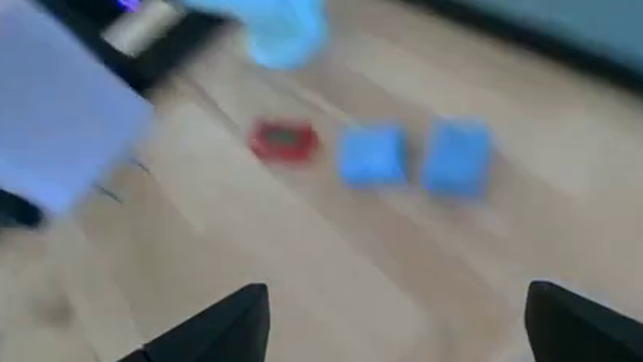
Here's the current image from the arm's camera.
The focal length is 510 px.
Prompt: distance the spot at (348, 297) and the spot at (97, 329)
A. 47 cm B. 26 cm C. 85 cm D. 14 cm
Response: B

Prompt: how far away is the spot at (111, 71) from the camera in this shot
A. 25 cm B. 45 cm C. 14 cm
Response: C

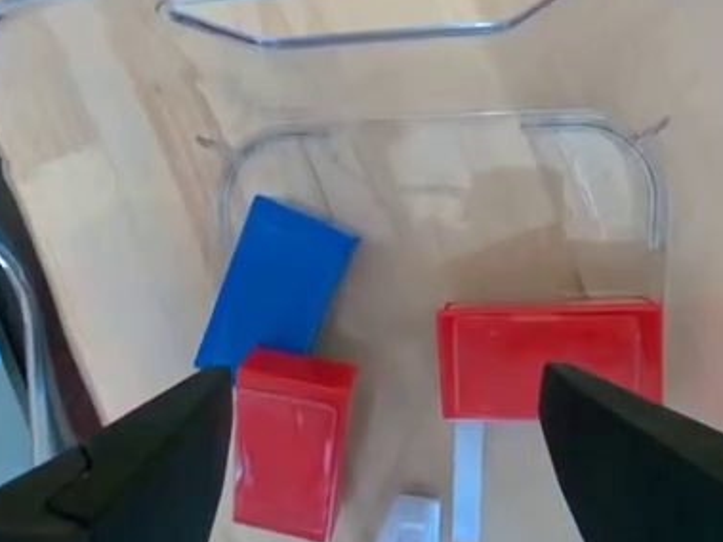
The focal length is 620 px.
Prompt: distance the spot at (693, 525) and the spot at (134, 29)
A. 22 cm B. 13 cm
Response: A

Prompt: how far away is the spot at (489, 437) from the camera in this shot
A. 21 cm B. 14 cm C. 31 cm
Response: A

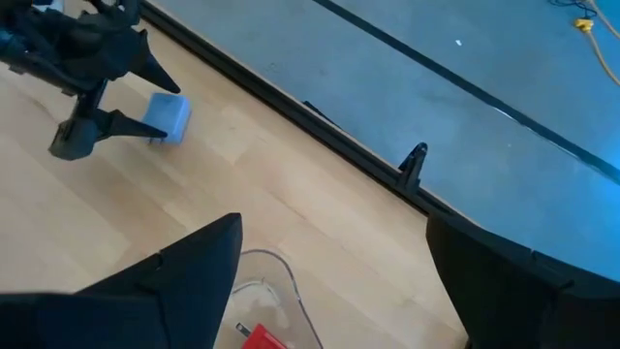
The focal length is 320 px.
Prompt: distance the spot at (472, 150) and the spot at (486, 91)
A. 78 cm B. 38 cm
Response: B

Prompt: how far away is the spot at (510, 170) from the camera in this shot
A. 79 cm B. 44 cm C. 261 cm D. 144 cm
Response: D

